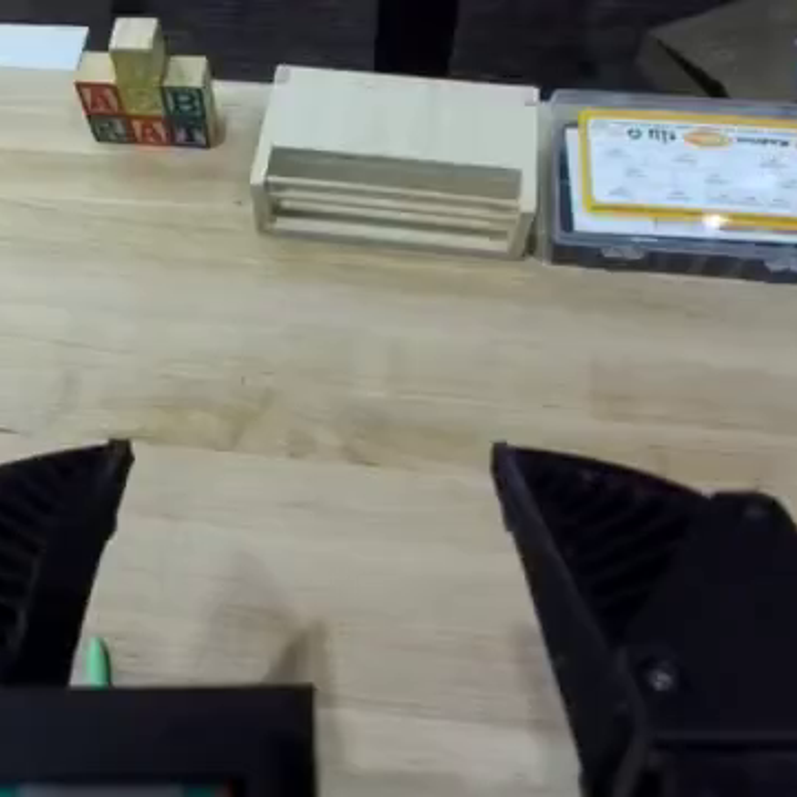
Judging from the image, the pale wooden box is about 18.5 centimeters long.
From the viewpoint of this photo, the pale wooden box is 53.6 centimeters away.
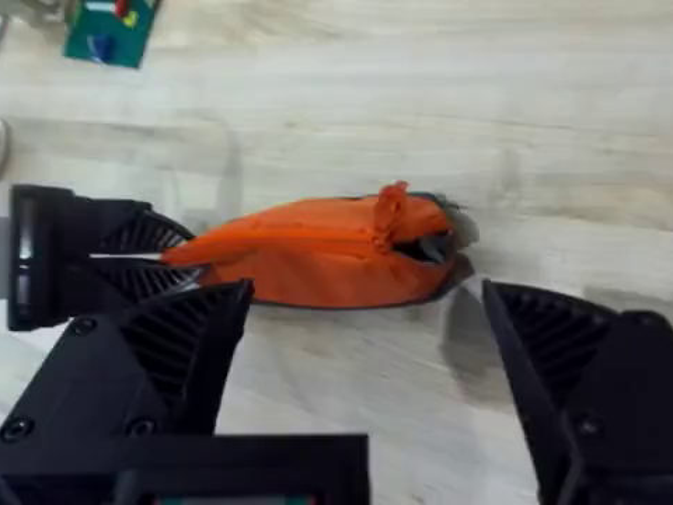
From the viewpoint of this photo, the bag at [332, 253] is 33.9 centimeters away.
